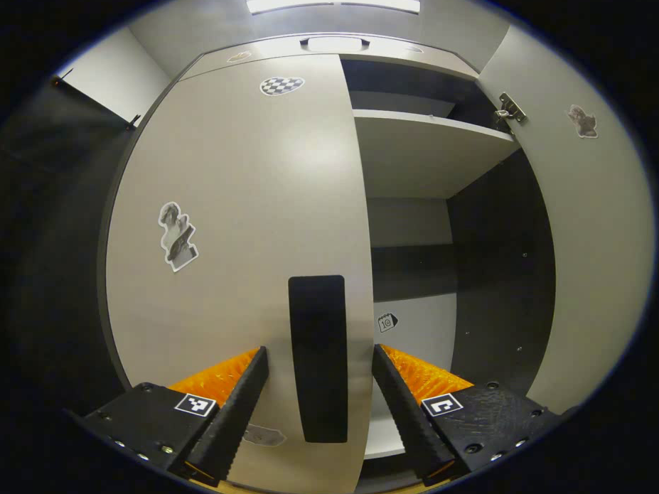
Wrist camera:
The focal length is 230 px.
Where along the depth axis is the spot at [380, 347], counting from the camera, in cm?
13.1 centimetres
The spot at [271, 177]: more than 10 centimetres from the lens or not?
yes
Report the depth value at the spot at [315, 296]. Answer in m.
0.110 metres
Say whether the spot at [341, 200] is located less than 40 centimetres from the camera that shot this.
yes
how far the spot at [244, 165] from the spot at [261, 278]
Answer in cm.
9.8 centimetres
